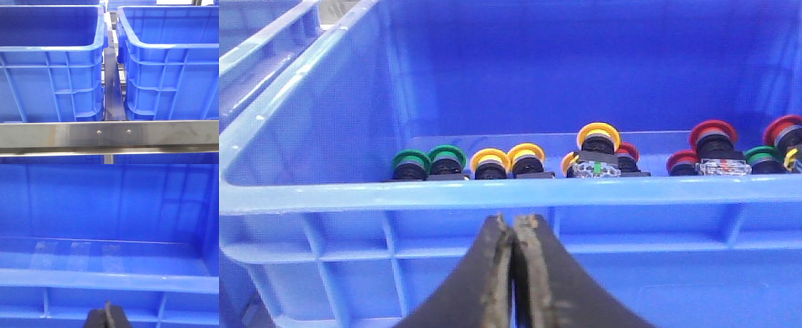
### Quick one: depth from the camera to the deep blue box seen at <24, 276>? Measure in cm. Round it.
16 cm

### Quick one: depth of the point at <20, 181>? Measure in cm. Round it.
45 cm

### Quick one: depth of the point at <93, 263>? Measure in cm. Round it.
45 cm

